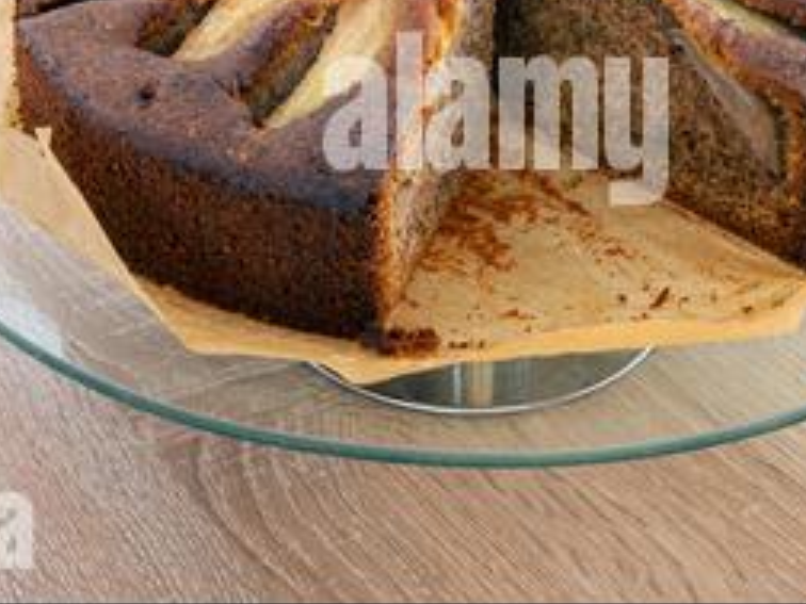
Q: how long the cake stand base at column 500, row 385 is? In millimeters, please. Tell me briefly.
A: Around 85 mm, longest side.
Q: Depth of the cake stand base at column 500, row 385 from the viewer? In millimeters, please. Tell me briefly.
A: Close to 760 mm.
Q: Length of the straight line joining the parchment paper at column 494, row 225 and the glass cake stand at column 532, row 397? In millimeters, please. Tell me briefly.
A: roughly 106 mm
